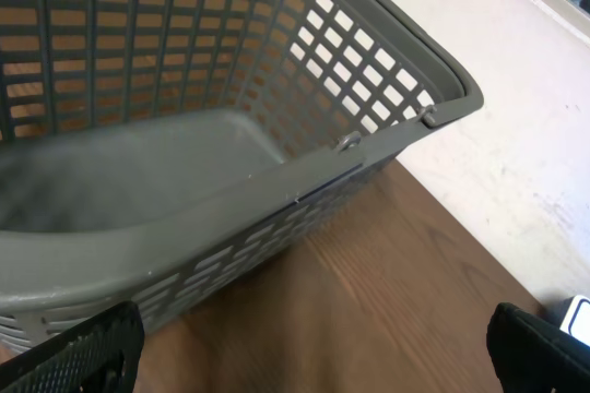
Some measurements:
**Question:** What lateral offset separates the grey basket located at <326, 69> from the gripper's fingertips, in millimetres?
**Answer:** From here, 11 mm to the right.

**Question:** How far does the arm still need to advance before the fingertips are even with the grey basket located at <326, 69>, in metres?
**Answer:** The grey basket located at <326, 69>: 0.389 m.

